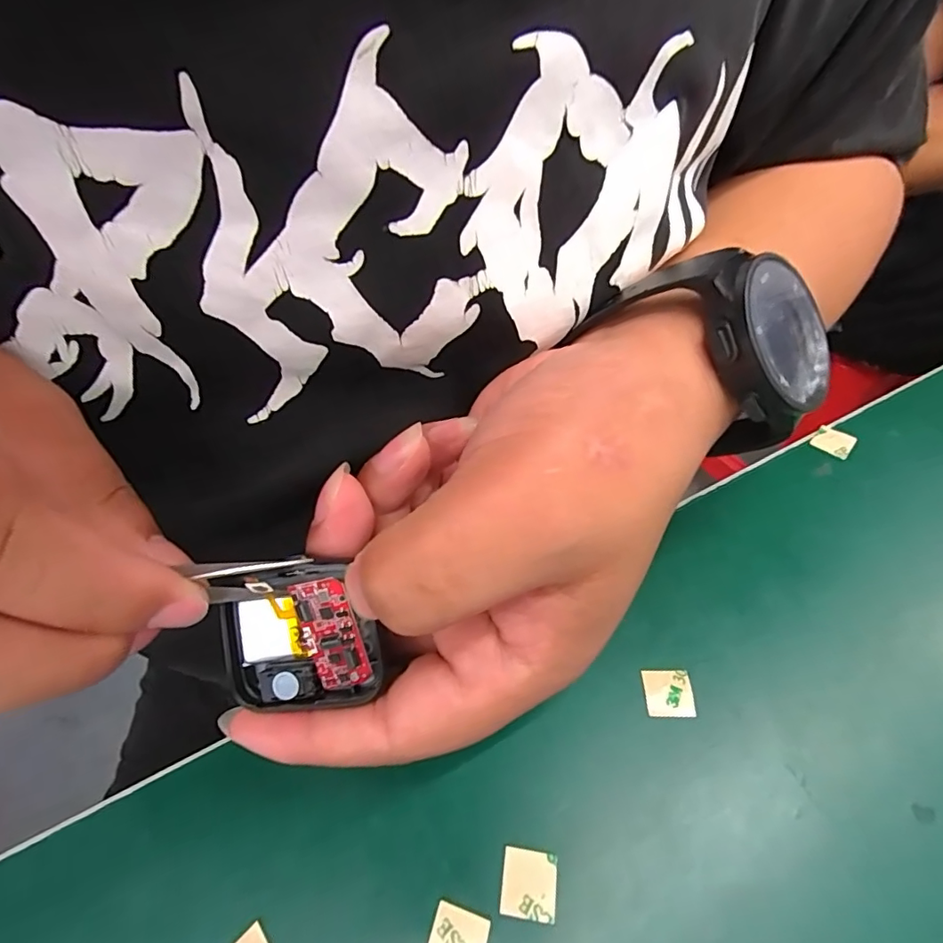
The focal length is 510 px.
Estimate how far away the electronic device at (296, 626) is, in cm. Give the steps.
Edge pixels: (221, 635), (380, 635)
Real span ≈ 4.1 cm
Span in the image = 380 − 221 = 159 px
Depth = focal length × real span ÷ span in the image = 510 × 4.1 ÷ 159 = 13.2 cm
